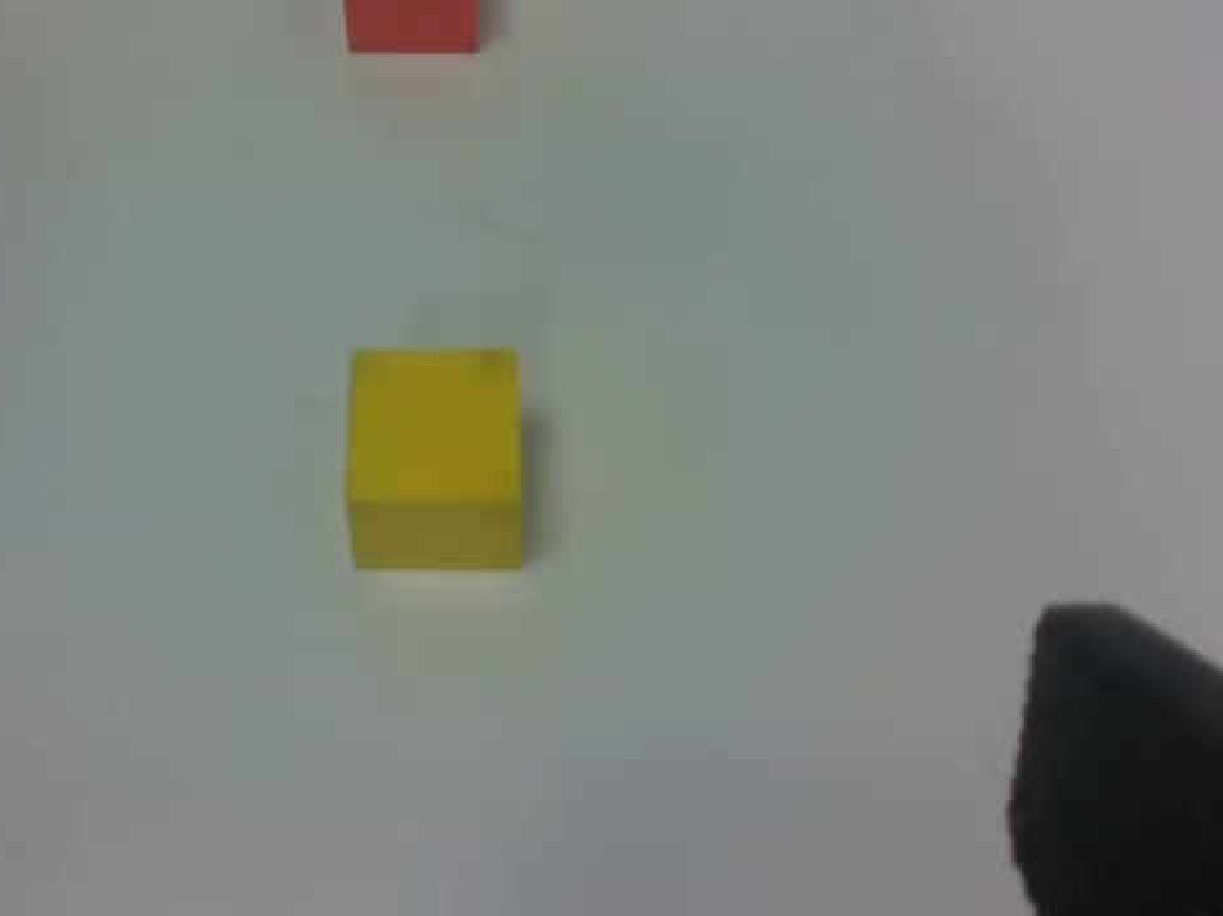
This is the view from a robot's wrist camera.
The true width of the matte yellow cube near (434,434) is 38 mm.
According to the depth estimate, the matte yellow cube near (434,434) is 356 mm from the camera.
